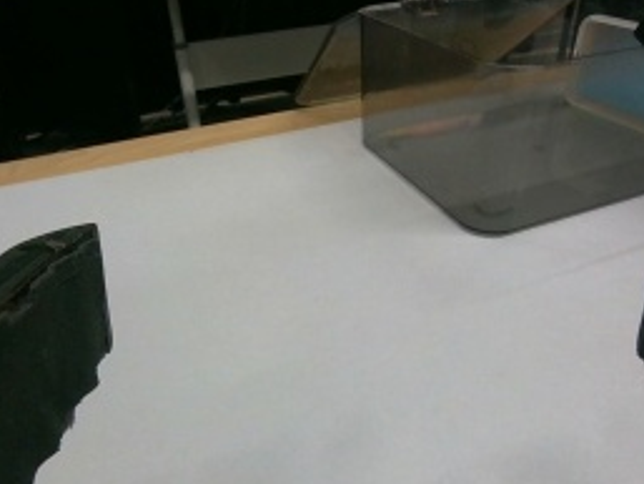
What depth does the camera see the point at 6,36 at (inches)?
Approx. 62 in.
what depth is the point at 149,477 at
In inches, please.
Approx. 8 in.
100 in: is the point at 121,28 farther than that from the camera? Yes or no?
No.
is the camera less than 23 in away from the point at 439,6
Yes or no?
Yes.
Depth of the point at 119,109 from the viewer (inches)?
Approx. 64 in.
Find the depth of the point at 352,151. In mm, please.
Approx. 416 mm.
